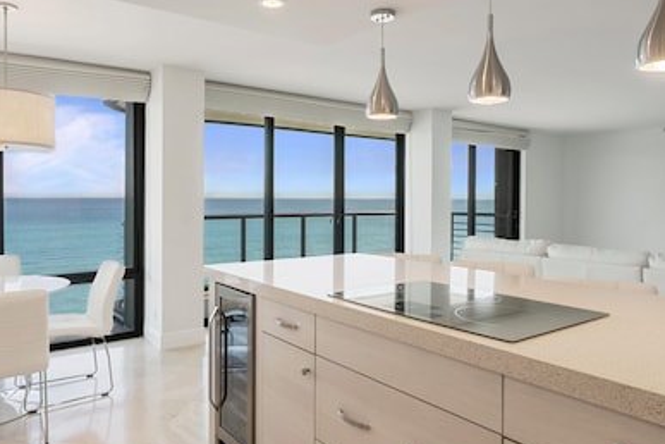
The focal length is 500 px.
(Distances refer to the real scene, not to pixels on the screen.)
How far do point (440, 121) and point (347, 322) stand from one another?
184 inches

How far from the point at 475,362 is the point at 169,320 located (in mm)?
3305

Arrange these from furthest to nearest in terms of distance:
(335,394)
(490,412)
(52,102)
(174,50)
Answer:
(174,50) > (52,102) > (335,394) > (490,412)

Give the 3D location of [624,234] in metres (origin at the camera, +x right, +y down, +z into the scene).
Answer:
(4.52, 0.17, 7.79)

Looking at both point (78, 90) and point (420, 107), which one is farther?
point (420, 107)

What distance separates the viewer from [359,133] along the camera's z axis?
5956mm

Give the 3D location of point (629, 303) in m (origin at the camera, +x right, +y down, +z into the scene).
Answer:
(0.97, 0.26, 1.67)

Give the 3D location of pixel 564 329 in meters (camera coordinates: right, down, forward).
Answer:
(0.61, 0.28, 1.35)

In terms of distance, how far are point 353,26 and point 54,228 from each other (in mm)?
3935

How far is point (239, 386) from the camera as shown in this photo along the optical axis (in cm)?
228

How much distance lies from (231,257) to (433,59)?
3086 mm

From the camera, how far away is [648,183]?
745 centimetres

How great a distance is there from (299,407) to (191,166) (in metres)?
2.64

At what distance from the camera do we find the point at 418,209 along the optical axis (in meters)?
6.08

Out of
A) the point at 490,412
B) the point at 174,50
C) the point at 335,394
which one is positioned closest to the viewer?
the point at 490,412

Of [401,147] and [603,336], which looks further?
[401,147]

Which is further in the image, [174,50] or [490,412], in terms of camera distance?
[174,50]

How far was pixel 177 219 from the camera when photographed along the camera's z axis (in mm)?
4037

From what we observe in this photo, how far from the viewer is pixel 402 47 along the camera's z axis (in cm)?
338

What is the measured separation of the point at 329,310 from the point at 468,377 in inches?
22.1

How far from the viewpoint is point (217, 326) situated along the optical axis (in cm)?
244

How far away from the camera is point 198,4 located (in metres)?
2.11

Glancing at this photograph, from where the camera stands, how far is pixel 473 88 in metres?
2.05
